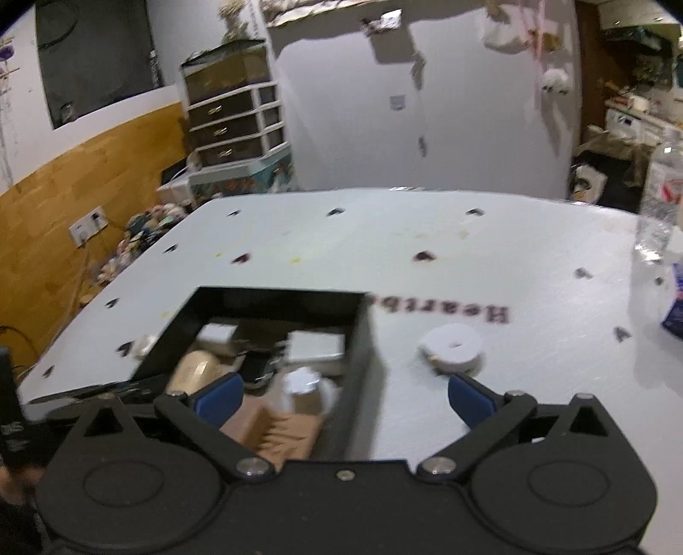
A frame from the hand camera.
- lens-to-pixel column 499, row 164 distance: 40.1 inches
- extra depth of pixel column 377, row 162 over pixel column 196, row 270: 26.5 inches
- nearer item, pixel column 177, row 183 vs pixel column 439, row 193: pixel column 439, row 193
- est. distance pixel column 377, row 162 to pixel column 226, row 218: 29.1 inches
